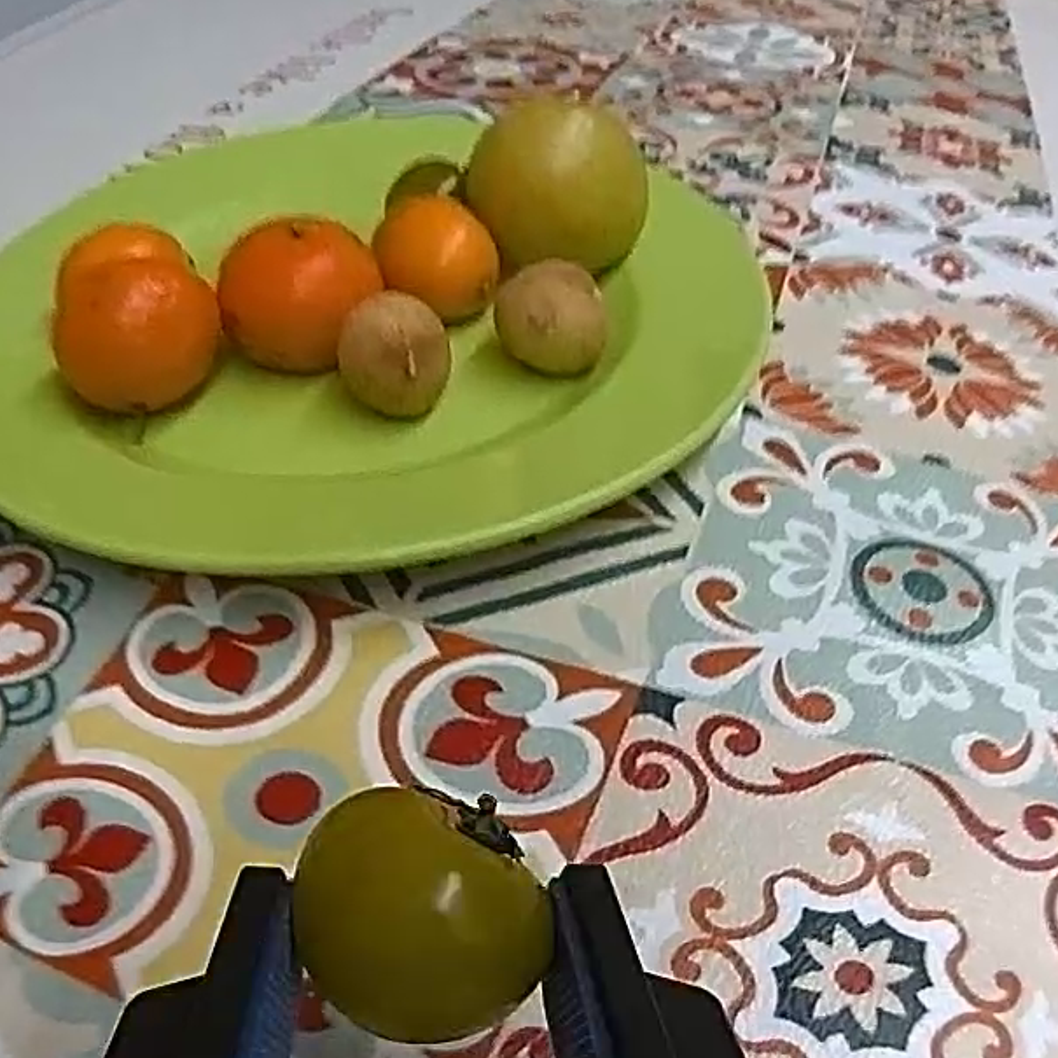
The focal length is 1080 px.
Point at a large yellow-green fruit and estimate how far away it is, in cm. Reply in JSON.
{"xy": [556, 180], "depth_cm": 25.8}
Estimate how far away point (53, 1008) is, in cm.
15.8
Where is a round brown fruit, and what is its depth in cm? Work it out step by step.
Position in the image: (546, 315)
Edge pixels: (495, 318), (607, 318)
Span in the image = 607 - 495 = 112 px
Physical span: about 2.6 cm
Depth = focal length * physical span / span in the image = 1080 * 2.6 / 112 = 25.1 cm
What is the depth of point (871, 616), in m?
0.204
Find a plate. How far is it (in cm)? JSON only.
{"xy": [275, 473], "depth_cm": 23.6}
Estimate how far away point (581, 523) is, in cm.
22.8
